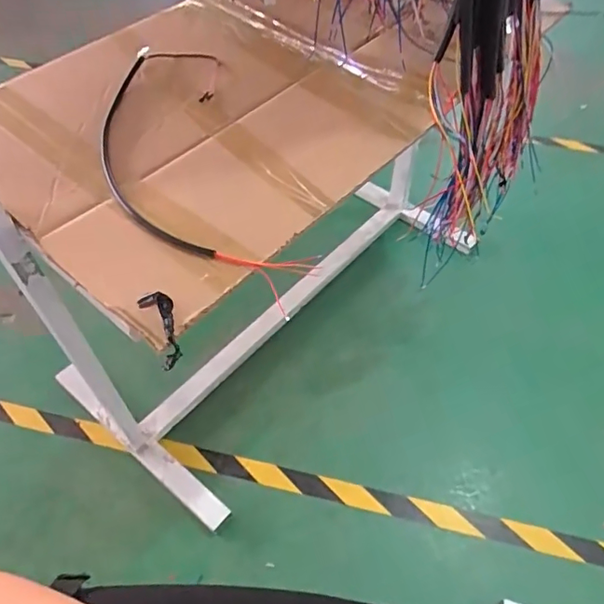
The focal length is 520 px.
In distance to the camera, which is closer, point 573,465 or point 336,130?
point 336,130

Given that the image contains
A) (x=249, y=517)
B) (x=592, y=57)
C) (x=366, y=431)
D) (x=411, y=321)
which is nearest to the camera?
(x=249, y=517)

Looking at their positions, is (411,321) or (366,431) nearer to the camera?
(366,431)

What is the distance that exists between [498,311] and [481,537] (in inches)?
18.31

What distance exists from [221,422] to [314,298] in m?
0.362

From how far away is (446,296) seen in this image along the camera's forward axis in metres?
1.174

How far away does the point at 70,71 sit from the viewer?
71.8cm

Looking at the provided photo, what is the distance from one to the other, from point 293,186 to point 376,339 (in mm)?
627

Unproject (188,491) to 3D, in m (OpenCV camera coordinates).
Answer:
(-0.213, 0.357, 0.978)

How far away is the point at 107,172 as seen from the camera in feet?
1.968

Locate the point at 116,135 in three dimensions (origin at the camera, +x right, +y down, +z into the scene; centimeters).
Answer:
(-23.1, -20.8, 65.0)

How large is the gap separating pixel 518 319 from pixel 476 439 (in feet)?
0.902

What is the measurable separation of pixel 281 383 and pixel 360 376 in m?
0.169

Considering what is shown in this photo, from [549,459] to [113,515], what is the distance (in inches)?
34.93

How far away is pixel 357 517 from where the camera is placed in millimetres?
963

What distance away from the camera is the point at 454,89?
697 mm

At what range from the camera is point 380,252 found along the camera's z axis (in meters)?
1.298

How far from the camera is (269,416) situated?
42.31 inches

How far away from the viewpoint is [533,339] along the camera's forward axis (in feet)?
3.684

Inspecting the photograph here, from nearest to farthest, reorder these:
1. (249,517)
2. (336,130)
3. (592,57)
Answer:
(336,130) < (249,517) < (592,57)

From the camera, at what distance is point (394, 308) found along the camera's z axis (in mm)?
1194

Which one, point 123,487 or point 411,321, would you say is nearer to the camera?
point 123,487

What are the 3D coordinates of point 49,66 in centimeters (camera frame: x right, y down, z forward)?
(-34.4, -32.1, 70.9)
